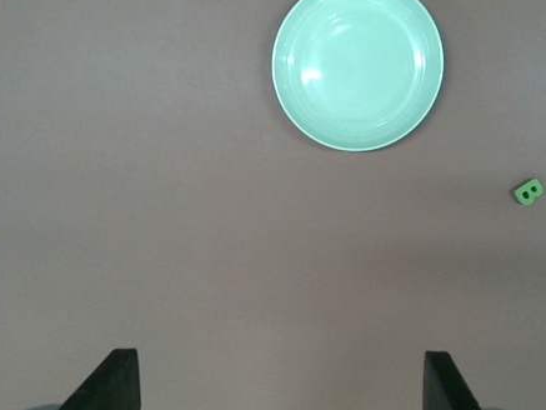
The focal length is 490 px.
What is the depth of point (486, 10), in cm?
56.8
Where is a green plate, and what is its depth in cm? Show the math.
Location: (357, 64)
Edges: (271, 64), (444, 64)
Size in pixels = 444 - 271 = 173 px
Actual size: about 20.1 cm
Depth = focal length * actual size / size in pixels = 490 * 20.1 / 173 = 56.9 cm
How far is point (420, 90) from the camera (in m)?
0.574
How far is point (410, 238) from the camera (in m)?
0.619
